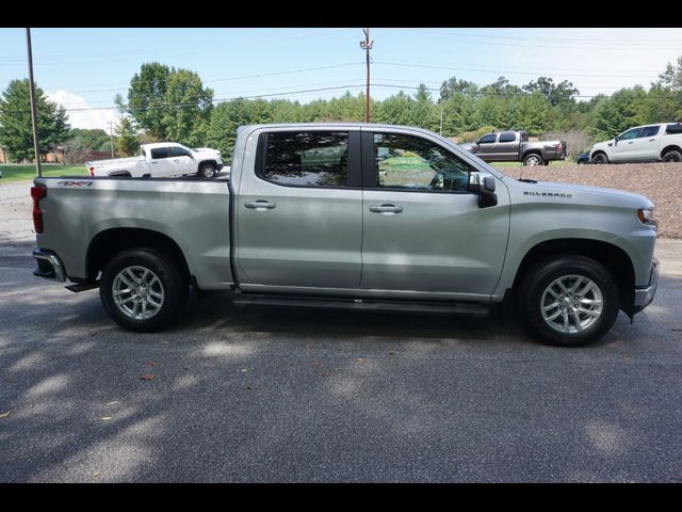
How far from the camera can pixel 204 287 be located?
5051 mm

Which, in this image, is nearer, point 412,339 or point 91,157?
point 412,339

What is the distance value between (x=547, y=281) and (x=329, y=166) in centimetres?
223

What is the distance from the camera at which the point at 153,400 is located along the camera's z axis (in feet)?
12.1

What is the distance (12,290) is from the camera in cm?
684

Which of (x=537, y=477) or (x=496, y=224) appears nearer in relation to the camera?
(x=537, y=477)

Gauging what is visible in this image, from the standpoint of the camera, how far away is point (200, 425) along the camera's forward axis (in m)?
3.35

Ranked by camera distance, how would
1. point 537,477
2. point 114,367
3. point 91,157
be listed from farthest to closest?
1. point 91,157
2. point 114,367
3. point 537,477

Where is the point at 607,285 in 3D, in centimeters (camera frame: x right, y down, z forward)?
(239, 26, 466)

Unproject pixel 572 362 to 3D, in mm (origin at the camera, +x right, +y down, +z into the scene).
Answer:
(1991, 911, 4473)

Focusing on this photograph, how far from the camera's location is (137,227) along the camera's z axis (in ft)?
16.3

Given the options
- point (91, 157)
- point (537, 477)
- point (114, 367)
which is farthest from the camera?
point (91, 157)

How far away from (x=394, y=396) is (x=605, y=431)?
1.37m

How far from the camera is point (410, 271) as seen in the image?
15.6ft

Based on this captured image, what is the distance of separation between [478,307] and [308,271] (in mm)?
1601

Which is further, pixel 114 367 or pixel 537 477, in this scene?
pixel 114 367

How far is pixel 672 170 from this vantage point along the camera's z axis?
15469 mm

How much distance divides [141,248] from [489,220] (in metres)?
3.34

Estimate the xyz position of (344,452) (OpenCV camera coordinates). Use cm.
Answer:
(2, 114, 303)

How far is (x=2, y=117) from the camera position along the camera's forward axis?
7825cm

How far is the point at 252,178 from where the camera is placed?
4.86 metres

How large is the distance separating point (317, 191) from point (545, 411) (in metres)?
2.61

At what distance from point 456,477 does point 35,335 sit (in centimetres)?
430
